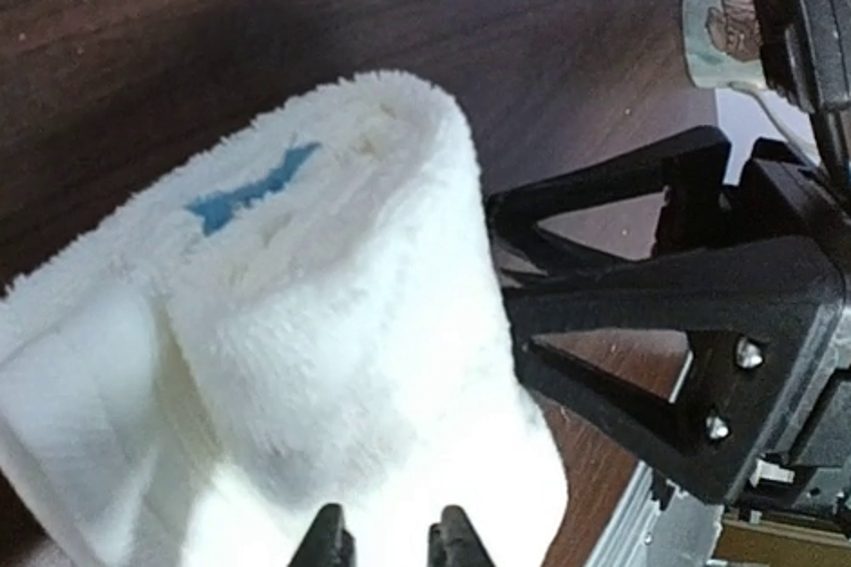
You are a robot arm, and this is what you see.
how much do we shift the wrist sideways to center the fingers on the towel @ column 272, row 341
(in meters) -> 0.017 m left
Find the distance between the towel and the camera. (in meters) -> 0.081 m
